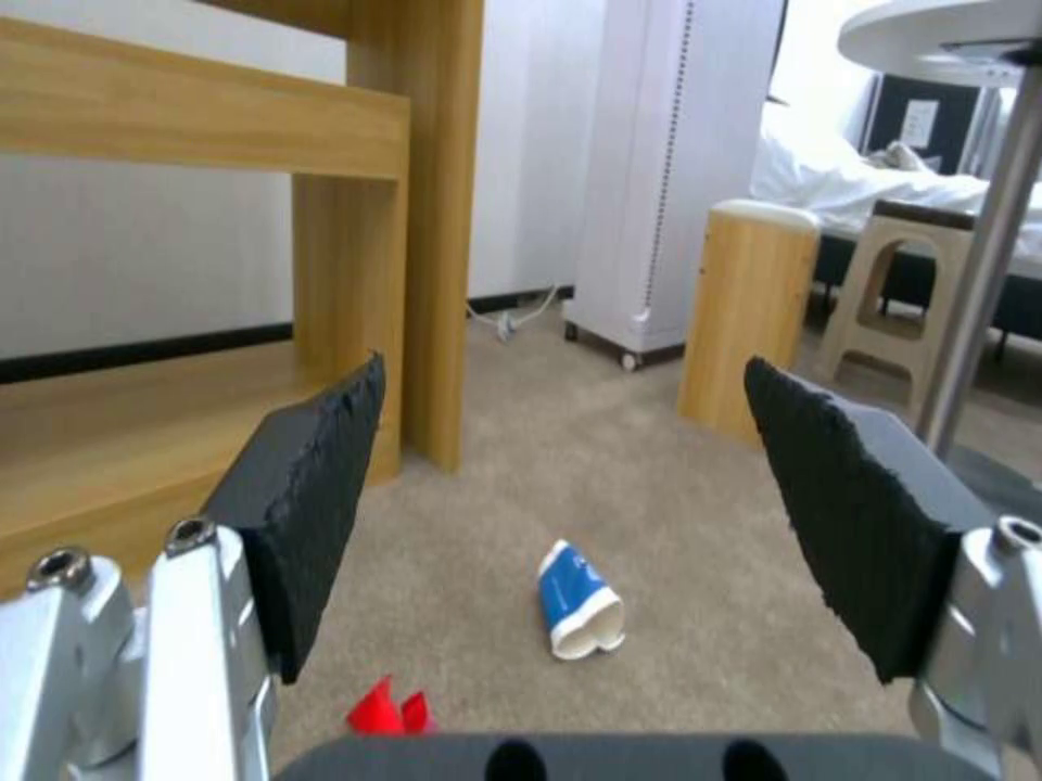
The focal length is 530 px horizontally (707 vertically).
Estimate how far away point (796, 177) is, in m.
2.18
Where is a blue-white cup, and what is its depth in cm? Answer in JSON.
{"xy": [577, 601], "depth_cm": 64.0}
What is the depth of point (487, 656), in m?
0.63
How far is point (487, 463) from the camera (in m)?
0.99
